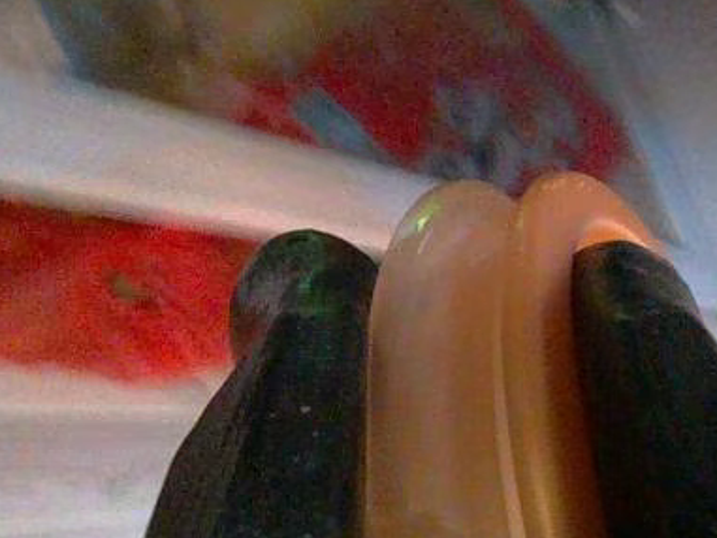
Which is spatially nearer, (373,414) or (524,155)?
(373,414)

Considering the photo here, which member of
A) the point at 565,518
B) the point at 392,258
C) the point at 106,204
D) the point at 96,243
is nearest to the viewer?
the point at 565,518

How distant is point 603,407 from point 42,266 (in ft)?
1.069

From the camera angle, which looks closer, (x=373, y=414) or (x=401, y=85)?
(x=373, y=414)

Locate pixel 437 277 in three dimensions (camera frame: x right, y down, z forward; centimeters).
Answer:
(0.9, 0.1, 8.7)

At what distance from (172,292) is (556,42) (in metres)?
0.287

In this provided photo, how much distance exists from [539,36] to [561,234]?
16.08 inches

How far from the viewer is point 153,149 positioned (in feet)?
0.708

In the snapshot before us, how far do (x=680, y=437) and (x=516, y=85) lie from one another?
40.8 cm

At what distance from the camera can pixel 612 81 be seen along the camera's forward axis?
1.573 feet

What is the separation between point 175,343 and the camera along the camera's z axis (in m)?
0.353

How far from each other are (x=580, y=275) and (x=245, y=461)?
0.142ft

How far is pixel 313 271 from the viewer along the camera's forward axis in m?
0.089

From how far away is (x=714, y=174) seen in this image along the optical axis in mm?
436

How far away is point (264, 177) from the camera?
23.8cm

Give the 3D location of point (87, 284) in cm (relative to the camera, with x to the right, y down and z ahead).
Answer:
(-12.0, 0.7, 35.1)

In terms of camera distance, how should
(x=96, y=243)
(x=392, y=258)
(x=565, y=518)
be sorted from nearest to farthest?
(x=565, y=518), (x=392, y=258), (x=96, y=243)

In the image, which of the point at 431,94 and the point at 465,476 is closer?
the point at 465,476

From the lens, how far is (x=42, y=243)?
352 millimetres

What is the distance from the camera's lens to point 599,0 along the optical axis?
50.2 centimetres

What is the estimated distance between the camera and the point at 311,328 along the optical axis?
0.076 m

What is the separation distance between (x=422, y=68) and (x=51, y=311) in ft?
0.721

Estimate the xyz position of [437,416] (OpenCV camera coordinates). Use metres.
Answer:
(0.008, 0.015, 0.076)
